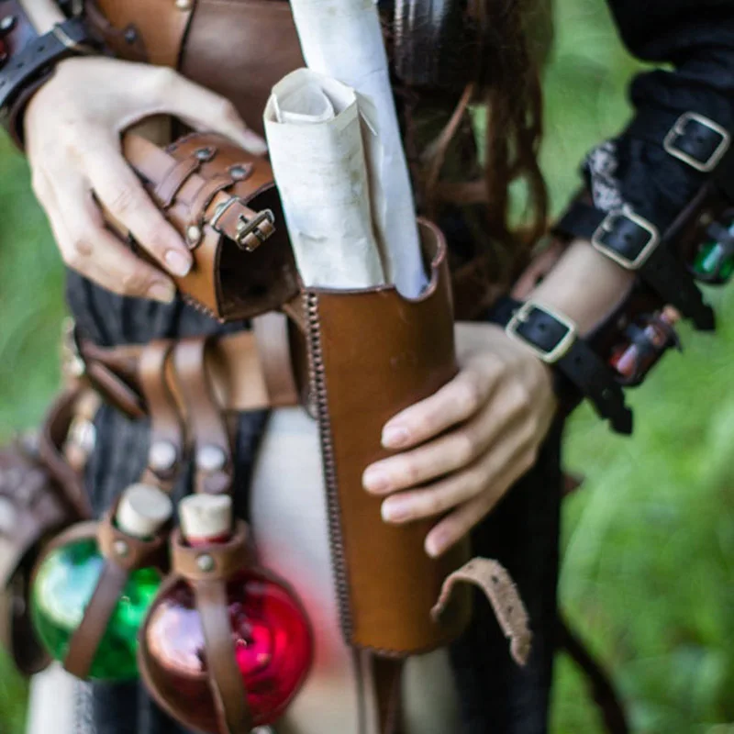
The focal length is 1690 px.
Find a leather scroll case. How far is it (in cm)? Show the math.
Location: (351, 423)
Opposite edges: (392, 654), (421, 225)
Apparent size = √((421 − 392)² + (654 − 225)²) = 430 px
Physical size ≈ 21.2 cm
Depth = focal length × physical size ÷ apparent size = 1690 × 21.2 ÷ 430 = 83.3 cm
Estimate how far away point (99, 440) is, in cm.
102.0
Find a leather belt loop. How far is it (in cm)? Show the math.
Location: (203, 418)
Opposite edges: (186, 339), (219, 494)
Apparent size = √((219 − 186)² + (494 − 339)²) = 158 px
Physical size ≈ 8.6 cm
Depth = focal length × physical size ÷ apparent size = 1690 × 8.6 ÷ 158 = 92.0 cm
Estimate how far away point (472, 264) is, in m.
0.969
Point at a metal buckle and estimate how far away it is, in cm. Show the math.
Location: (532, 347)
Opposite edges: (513, 316), (571, 346)
Apparent size = √((571 − 513)² + (346 − 316)²) = 65 px
Physical size ≈ 3.5 cm
Depth = focal length × physical size ÷ apparent size = 1690 × 3.5 ÷ 65 = 91.0 cm
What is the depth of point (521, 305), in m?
0.930
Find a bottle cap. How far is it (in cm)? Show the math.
Location: (143, 510)
Opposite edges: (117, 526), (168, 496)
Apparent size = √((168 − 117)² + (526 − 496)²) = 59 px
Physical size ≈ 3.2 cm
Depth = focal length × physical size ÷ apparent size = 1690 × 3.2 ÷ 59 = 91.7 cm
